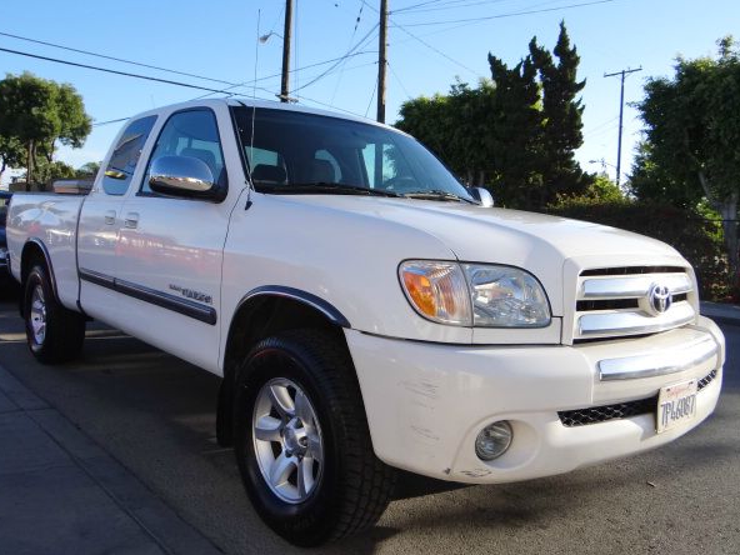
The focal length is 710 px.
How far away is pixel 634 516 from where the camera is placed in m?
3.24

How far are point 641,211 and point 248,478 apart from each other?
1269cm

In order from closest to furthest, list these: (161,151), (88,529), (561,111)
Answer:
(88,529) → (161,151) → (561,111)

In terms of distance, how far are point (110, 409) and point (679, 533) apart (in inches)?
135

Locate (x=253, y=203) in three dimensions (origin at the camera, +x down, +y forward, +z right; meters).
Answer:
(-0.34, 3.25, -0.54)

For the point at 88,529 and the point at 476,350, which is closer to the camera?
the point at 476,350

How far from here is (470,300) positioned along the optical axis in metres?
2.43

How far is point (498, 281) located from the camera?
8.16 ft

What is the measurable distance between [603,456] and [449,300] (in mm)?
793

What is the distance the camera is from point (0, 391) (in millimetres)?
4888

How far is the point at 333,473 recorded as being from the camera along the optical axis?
100 inches

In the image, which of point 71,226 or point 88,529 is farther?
point 71,226

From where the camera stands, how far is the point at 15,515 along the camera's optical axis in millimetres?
3036

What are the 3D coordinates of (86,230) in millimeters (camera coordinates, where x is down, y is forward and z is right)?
(-320, 4818, -1936)

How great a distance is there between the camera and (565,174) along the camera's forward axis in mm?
22921

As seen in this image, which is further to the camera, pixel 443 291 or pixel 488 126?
pixel 488 126

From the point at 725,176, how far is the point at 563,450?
1735 centimetres

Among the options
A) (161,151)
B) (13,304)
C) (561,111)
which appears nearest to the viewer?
(161,151)

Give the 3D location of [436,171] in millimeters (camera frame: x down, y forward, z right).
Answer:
(-658, 4405, 416)

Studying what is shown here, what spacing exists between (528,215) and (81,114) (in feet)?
153

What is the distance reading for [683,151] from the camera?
1832cm

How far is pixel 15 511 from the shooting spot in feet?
10.1

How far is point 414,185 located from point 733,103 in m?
15.1
